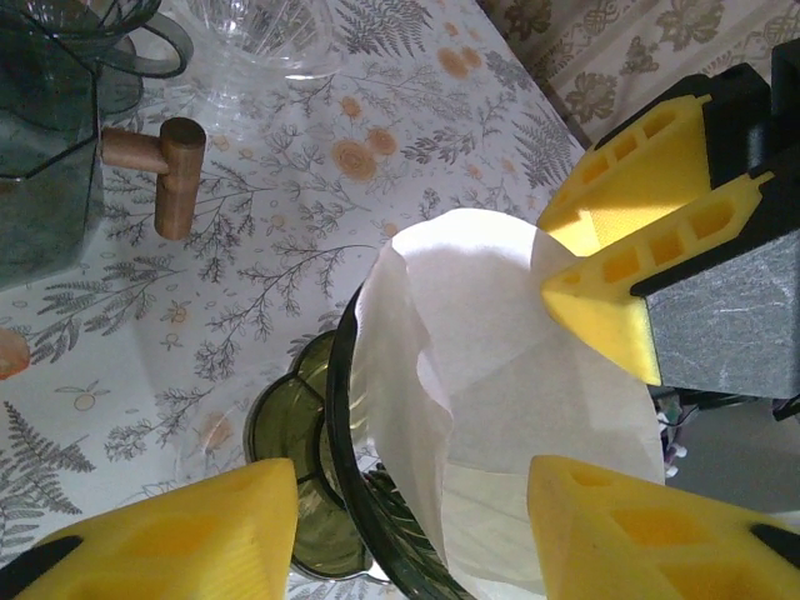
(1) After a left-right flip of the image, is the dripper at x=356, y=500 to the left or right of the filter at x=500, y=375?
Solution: Right.
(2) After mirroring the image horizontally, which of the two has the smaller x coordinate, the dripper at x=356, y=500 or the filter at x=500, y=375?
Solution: The filter.
